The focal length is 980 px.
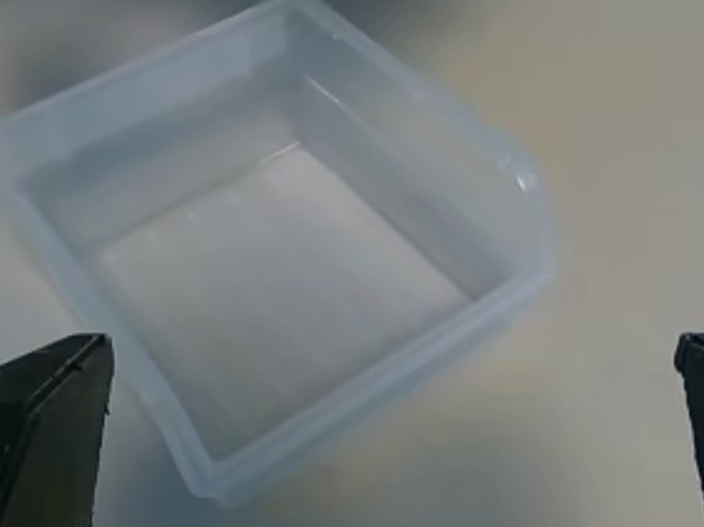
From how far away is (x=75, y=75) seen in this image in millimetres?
328

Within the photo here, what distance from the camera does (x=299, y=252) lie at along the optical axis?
0.894 feet

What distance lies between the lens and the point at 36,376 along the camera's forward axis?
10.6 cm

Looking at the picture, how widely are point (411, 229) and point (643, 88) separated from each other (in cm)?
9.8

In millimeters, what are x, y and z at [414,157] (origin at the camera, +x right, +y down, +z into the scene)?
(18, -31, 294)

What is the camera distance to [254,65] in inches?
12.20

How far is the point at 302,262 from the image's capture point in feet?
0.884

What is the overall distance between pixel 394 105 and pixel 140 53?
9.5 centimetres

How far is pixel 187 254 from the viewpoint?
27.1cm

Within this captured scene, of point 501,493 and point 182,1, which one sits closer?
point 501,493

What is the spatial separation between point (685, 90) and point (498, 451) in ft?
0.488

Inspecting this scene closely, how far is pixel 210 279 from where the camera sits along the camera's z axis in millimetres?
264

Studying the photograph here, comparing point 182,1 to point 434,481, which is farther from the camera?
point 182,1

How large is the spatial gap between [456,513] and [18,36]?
0.759 feet

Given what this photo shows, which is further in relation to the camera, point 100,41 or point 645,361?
point 100,41

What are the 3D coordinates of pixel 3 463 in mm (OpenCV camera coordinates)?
(-33, 19, 90)

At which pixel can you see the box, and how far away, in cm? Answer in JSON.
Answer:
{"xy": [282, 239], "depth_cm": 27.5}

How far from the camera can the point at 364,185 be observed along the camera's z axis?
290mm
